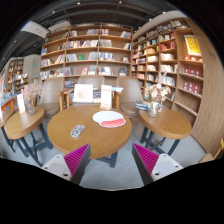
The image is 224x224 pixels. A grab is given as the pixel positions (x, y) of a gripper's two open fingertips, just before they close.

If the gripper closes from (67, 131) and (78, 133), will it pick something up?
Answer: No

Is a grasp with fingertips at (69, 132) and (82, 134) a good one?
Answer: Yes

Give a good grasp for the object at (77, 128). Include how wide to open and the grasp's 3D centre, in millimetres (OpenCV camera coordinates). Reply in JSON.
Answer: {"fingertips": [[71, 129], [83, 132]], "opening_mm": 82, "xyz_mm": [-205, 114, 477]}

